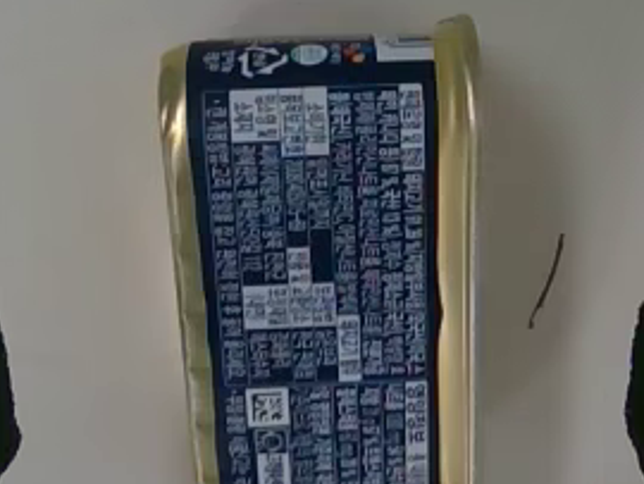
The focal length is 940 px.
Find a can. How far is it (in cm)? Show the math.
Position in the image: (320, 156)
Edge pixels: (177, 286), (475, 286)
Size in pixels = 475 − 177 = 298 px
Physical size ≈ 4.9 cm
Distance from the camera = focal length × physical size / size in pixels = 940 × 4.9 / 298 = 15.5 cm
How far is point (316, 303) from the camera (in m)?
0.154
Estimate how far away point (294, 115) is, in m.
0.146
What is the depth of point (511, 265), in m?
0.213
